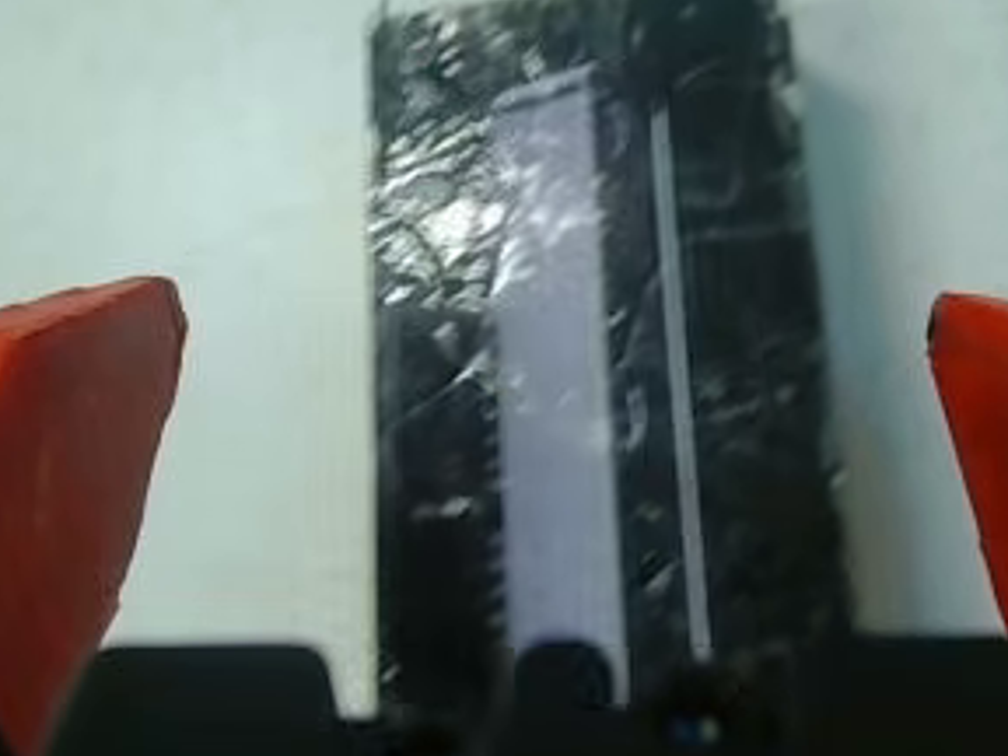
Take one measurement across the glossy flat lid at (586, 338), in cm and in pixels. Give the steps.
True size: about 5.4 cm
Edges: (375, 361), (817, 315)
Size in pixels = sqrt((817 - 375)^2 + (361 - 315)^2) = 444 px
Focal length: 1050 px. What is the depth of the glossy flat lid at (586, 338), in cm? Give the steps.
Distance from the camera = focal length * true size / size in pixels = 1050 * 5.4 / 444 = 12.8 cm
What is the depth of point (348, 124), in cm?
16.9
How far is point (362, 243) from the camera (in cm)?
16.4
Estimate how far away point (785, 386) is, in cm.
12.2
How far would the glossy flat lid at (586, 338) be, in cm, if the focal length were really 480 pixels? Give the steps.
Distance from the camera = focal length * true size / size in pixels = 480 * 5.4 / 444 = 5.8 cm
